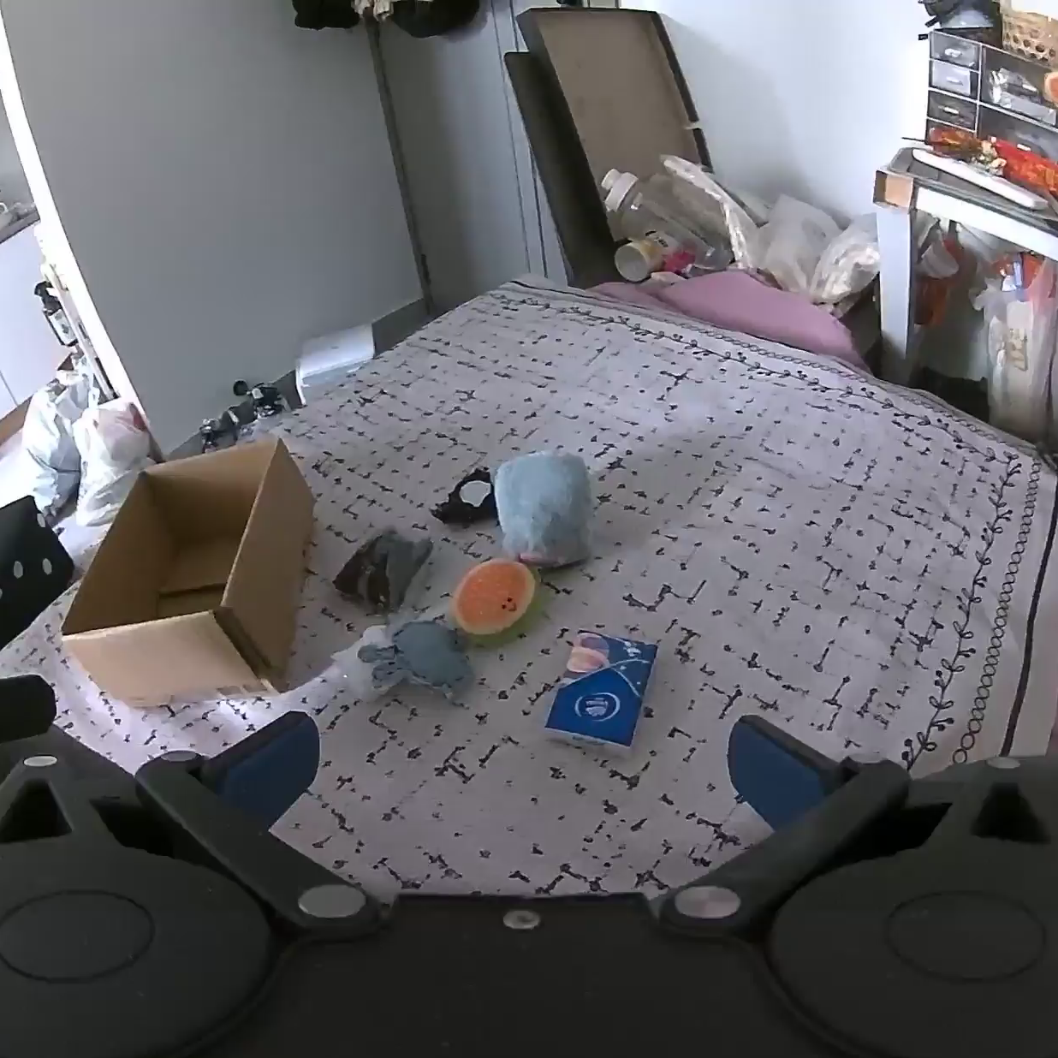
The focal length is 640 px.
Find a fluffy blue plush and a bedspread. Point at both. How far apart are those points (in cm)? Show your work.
Fluffy blue plush: at (543, 496), depth ~ 42.3 cm
Bedspread: at (843, 561), depth ~ 42.8 cm
Gap in the image plane ~ 22.5 cm
Depth gap = 42.8 - 42.3 = 0.5 cm
Total distance = sqrt(gap in the image plane**2 + depth gap**2) = sqrt(22.5**2 + 0.5**2) = 22.5 cm
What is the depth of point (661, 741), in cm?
36.2
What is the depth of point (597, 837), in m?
0.329
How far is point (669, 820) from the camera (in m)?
0.328
